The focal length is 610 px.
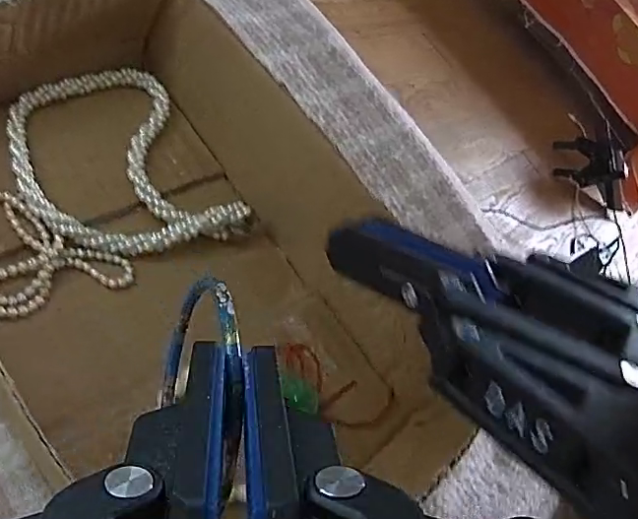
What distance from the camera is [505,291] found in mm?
199

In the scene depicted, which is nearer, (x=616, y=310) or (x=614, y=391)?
(x=614, y=391)

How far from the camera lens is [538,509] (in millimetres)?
313

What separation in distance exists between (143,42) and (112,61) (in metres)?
0.020

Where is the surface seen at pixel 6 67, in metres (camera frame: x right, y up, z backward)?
(-0.147, 0.091, -0.250)

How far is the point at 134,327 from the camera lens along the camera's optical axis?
0.250m

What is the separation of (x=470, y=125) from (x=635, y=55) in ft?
1.952

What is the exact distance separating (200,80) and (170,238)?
0.304ft

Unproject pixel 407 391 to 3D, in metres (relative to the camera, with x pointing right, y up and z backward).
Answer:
(0.044, -0.065, -0.292)

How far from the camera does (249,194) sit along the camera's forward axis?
313mm

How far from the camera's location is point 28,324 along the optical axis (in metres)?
0.225

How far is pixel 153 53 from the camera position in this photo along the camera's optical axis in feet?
1.031

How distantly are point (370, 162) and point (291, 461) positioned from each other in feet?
1.015

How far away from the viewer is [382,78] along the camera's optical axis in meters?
1.091

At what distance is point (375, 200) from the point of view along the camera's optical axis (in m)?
0.275

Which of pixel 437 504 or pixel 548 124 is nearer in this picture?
pixel 437 504

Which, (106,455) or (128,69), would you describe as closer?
(106,455)
